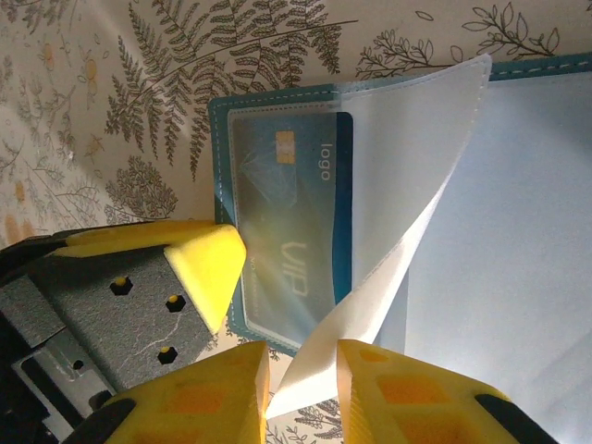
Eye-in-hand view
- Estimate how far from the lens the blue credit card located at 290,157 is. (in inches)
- 5.0 in.
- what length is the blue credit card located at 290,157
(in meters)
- 0.090 m.
